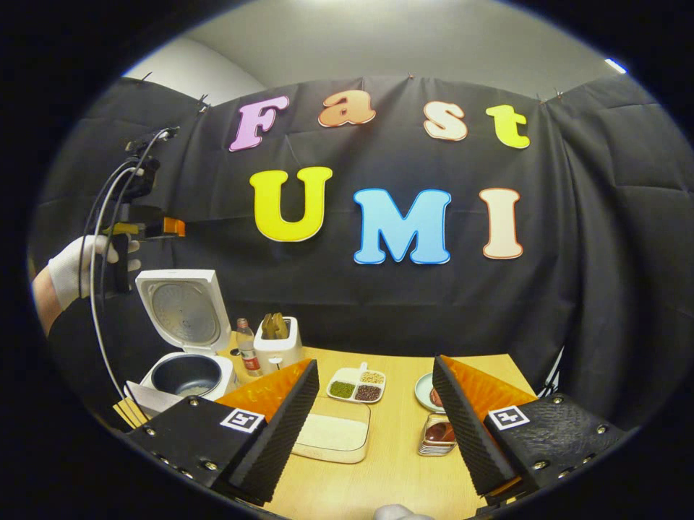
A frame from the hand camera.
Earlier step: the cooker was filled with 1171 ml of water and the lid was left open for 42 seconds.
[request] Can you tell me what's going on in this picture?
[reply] A gripper with black and orange fingers is held over a wooden table with an open rice cooker, a bottle, a divided dish and other kitchen items, in front of a black curtain decorated with colourful letters.
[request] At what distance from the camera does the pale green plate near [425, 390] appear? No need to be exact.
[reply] 506 mm
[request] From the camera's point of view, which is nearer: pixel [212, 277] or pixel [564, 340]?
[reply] Pixel [212, 277]
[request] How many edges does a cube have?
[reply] Twelve edges
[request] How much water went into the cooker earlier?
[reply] 1171 ml
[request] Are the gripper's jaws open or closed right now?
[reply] They're open.
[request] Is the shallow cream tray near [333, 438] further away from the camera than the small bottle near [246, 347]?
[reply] No
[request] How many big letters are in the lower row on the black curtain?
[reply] There are three letters in the lower row.
